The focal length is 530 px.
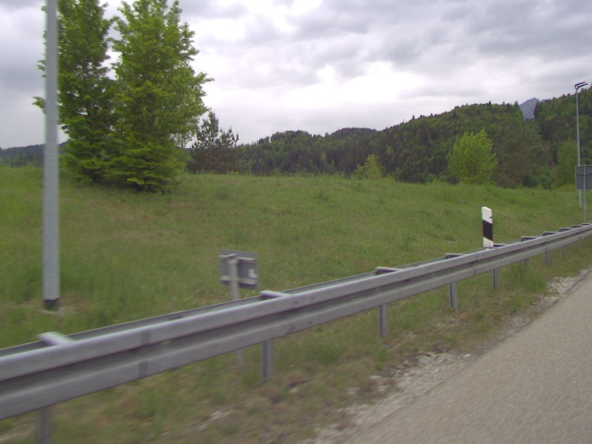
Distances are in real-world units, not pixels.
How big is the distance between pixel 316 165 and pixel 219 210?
894cm

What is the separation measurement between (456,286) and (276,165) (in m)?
15.7

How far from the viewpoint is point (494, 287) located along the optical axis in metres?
9.31

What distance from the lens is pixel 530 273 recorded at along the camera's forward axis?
9.60 metres

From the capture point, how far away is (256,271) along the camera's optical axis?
9.37 m

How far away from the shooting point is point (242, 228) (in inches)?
473

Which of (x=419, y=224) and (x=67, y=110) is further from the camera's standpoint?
(x=419, y=224)

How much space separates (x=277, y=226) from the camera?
14.0 metres

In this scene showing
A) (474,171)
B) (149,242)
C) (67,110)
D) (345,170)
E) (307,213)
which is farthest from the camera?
(474,171)

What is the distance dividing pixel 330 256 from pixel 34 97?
30.9 feet

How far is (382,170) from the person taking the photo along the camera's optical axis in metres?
35.2

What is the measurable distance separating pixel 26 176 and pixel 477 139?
163 ft

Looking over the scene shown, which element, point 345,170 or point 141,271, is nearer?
point 141,271

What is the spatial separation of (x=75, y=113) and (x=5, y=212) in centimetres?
472

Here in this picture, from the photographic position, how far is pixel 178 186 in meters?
15.8

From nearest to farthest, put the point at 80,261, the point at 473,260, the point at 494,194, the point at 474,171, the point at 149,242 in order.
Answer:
the point at 473,260, the point at 80,261, the point at 149,242, the point at 494,194, the point at 474,171

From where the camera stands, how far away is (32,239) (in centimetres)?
926

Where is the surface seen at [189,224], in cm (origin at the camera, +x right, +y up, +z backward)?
(-255, -6, -1255)

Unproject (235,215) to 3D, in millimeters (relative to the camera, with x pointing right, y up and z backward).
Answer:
(-1662, 185, -14413)

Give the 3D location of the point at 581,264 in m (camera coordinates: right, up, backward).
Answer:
(6.07, -0.85, -12.00)

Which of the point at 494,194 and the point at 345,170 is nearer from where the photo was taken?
the point at 345,170

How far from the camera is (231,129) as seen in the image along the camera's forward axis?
30665mm

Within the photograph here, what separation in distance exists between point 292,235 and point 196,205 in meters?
3.12
